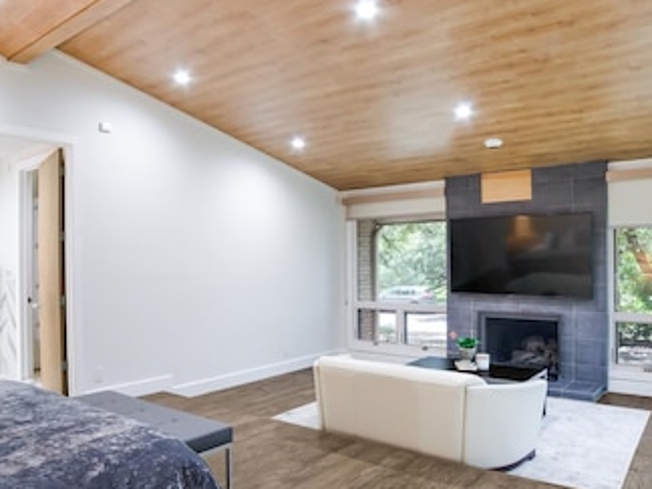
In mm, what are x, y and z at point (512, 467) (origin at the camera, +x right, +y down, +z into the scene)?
(1231, 1495, 3606)

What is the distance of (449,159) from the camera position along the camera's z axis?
6.26m

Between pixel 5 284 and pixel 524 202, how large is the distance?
230 inches

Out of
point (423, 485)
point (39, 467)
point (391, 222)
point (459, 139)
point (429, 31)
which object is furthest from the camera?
point (391, 222)

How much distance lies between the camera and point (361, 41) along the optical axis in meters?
4.03

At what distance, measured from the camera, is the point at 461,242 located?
660cm

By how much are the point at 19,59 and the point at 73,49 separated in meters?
0.46

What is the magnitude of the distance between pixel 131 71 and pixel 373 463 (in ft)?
12.5

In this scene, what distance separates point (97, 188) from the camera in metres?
4.84

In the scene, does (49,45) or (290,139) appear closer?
(49,45)

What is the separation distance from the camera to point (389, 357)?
7387mm

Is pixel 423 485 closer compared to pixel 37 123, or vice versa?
pixel 423 485

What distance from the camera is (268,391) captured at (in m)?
5.66

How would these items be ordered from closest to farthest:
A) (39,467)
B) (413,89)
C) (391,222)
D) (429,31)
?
(39,467) → (429,31) → (413,89) → (391,222)

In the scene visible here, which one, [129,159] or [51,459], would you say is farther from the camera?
[129,159]

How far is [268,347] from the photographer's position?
21.4 feet

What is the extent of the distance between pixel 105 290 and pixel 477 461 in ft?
11.1

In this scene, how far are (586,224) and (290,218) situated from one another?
11.0 ft

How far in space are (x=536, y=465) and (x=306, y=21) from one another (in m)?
3.40

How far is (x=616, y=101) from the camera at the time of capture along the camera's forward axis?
4519 mm

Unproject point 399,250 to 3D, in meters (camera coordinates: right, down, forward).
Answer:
(0.99, 0.11, 7.60)

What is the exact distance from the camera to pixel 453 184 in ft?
22.4

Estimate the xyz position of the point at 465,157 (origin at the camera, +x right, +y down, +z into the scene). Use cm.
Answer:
(152, -93, 616)
